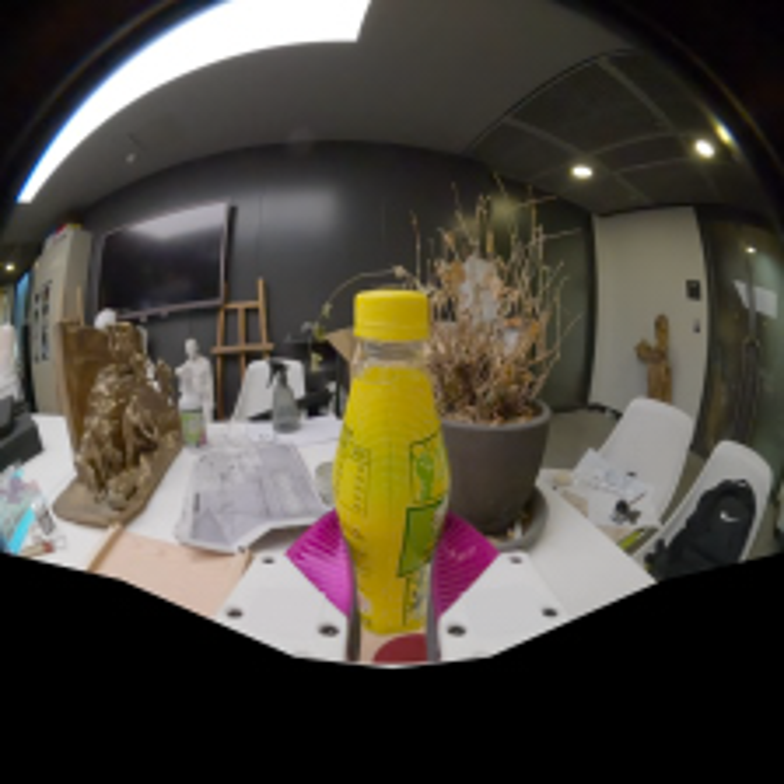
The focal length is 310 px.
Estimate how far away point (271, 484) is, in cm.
55.0
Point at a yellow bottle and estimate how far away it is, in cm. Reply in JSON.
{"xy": [390, 477], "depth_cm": 10.3}
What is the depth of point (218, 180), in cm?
182.6
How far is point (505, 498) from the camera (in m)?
0.389
